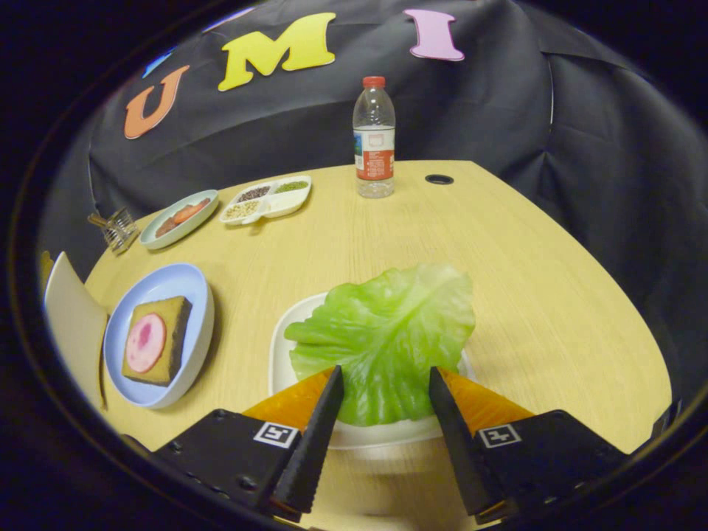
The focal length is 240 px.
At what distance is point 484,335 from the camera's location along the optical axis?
16.1 centimetres

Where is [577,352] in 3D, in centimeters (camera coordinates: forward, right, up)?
(12.0, 18.8, -8.7)

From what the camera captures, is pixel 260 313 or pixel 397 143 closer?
pixel 260 313

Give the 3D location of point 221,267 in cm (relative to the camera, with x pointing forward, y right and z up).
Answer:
(28.9, -18.4, -0.2)

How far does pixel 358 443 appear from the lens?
0.11m

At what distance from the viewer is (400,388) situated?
13.1 cm

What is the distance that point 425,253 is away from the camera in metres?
0.25

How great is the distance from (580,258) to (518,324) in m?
0.17

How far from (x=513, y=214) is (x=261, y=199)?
432 millimetres

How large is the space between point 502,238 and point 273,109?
0.70 meters

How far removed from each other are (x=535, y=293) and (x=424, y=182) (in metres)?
0.31

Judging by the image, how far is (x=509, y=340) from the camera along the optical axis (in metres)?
0.15

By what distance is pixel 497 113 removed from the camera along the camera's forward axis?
48.6 centimetres

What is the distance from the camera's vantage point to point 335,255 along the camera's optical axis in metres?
0.27

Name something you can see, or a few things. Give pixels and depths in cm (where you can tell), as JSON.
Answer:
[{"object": "water bottle", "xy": [374, 138]}, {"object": "desk", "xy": [552, 310], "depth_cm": 16.1}]

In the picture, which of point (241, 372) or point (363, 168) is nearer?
point (241, 372)

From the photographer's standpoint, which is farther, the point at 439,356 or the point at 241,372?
the point at 241,372

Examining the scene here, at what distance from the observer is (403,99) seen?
0.51 metres
